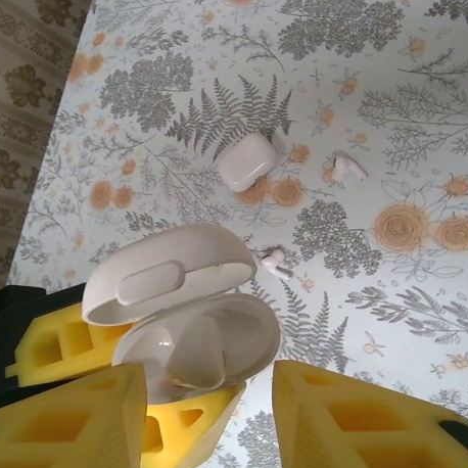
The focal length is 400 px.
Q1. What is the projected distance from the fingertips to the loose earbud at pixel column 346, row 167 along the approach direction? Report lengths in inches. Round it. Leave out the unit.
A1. 11

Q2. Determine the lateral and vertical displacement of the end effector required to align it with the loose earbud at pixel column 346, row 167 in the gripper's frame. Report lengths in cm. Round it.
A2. 13 to the right, then 3 down

